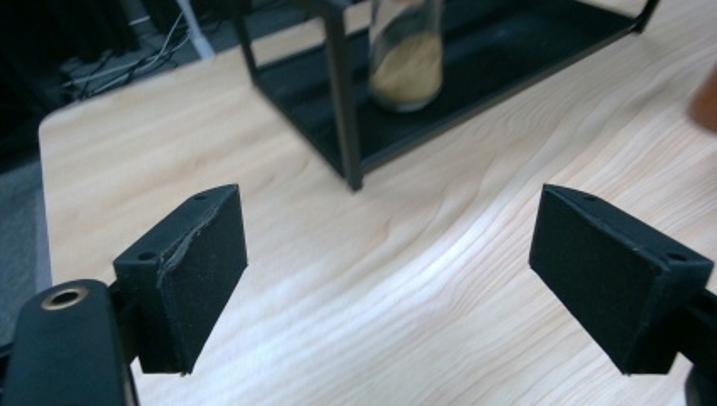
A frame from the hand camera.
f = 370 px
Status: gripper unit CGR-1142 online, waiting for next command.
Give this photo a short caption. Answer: Gripper over a wooden table
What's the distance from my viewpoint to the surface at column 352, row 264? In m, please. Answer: 0.24 meters.
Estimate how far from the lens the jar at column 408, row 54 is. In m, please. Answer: 0.32 meters.
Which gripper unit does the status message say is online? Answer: CGR-1142
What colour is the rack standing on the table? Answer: Black
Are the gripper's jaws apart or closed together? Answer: The gripper's jaws are apart, with nothing held between them.
